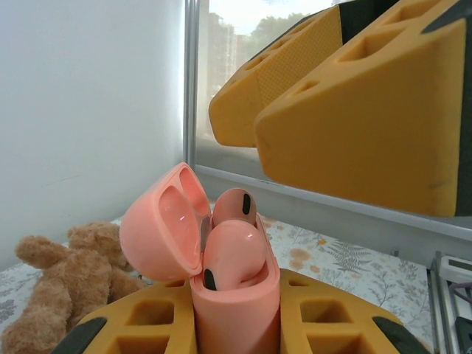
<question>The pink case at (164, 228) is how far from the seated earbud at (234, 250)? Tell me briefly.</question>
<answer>Roughly 1.8 cm in a straight line.</answer>
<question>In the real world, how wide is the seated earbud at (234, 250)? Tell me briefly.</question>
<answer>About 1.6 cm, judging by the image.</answer>
